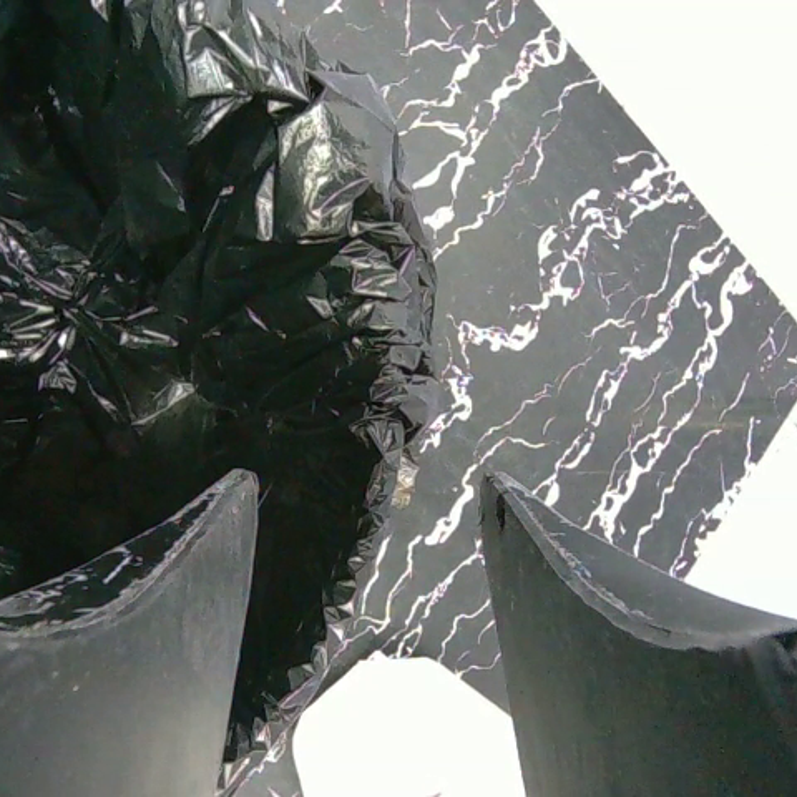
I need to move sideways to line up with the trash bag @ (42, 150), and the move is 4.8 inches to the left.
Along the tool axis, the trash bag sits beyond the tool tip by 5.8 inches.
